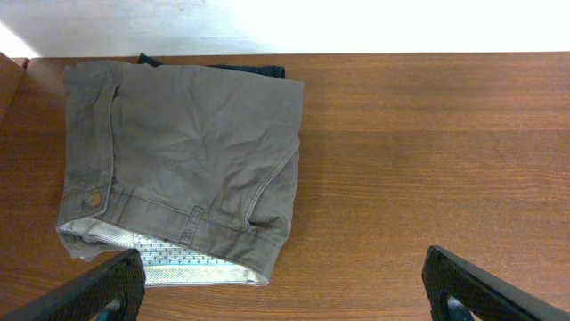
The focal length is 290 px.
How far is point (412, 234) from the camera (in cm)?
38.3
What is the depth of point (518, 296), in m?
0.063
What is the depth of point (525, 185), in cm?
40.1
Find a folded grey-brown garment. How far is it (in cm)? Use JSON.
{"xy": [186, 142], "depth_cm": 35.1}
